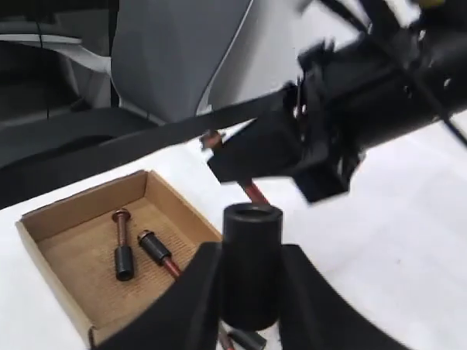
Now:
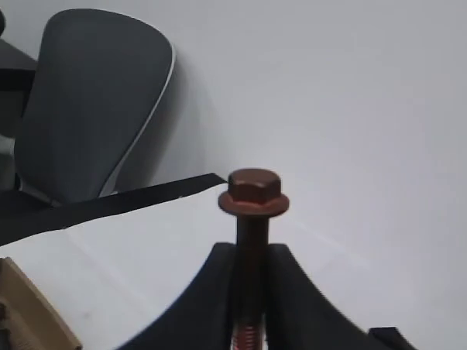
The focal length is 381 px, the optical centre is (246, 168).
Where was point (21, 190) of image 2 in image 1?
[120, 107]
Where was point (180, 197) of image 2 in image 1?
hidden
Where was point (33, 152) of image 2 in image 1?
[129, 70]
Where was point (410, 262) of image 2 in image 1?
out of view
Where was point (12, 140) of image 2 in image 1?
[108, 59]
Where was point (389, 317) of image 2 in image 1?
out of view
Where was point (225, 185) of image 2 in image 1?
hidden
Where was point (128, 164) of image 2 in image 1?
[216, 78]
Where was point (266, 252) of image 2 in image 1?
on the gripper
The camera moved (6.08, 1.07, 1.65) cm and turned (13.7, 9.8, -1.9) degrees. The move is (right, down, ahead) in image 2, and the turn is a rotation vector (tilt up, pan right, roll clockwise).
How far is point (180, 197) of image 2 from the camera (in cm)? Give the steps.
Same point in image 1: hidden, so can't triangulate
Estimated depth ≈ 72.9 cm
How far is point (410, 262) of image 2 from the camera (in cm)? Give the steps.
Same point in image 1: out of view, so can't triangulate
Estimated depth ≈ 64.8 cm
